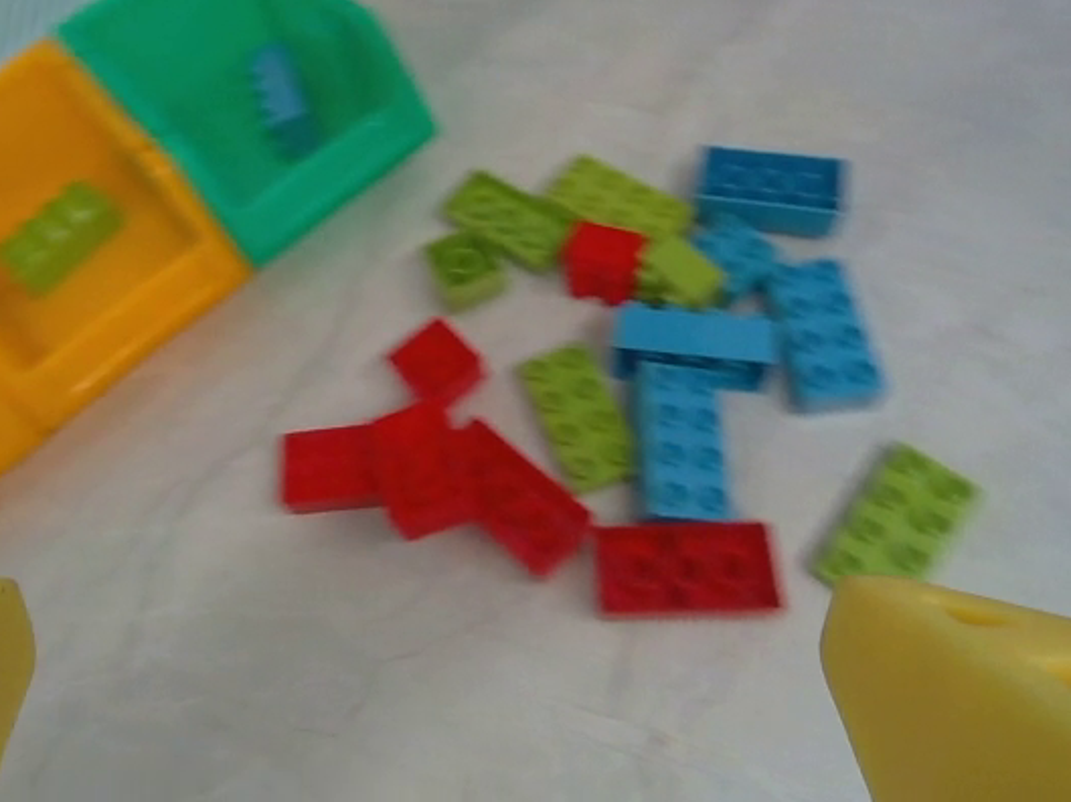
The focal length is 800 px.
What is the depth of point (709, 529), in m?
0.293
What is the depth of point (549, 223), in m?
0.390
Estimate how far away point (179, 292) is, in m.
0.376
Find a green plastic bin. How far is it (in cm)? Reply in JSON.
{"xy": [173, 41], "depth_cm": 46.7}
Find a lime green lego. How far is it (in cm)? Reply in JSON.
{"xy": [582, 418], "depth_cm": 33.7}
